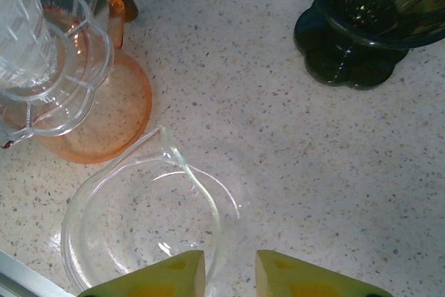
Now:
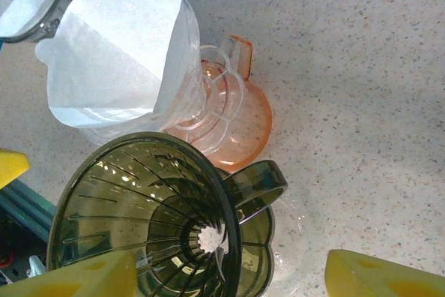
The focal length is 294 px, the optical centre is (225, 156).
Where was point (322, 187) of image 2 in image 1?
[264, 168]
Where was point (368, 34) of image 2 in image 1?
hidden
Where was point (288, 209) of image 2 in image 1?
[223, 189]
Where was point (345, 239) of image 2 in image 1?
[284, 228]
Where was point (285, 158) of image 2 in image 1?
[225, 131]
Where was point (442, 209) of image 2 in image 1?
[379, 200]
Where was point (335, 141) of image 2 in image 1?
[284, 119]
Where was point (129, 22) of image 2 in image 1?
out of view
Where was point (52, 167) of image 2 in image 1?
out of view
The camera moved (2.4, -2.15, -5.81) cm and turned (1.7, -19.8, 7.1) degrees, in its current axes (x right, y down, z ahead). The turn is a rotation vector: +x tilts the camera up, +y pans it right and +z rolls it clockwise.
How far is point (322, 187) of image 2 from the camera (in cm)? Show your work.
In image 1: (264, 168)
Lens distortion: small
Without the rotation = (264, 168) rotated by (-1.7, 19.8, -7.1) degrees = (379, 166)
Disparity in x = 379 - 322 = 57 px
Pixels from centre = 379 - 225 = 154 px
Depth = (focal length * move right - pixels from centre * move ahead) / disparity = (294 * 2.4 - 154 * (-5.81)) / 57 = (705.6 - (-894.74)) / 57 = 1600.34 / 57 = 28.1 cm
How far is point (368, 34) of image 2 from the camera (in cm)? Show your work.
In image 1: hidden, so can't triangulate
Depth: about 28.5 cm
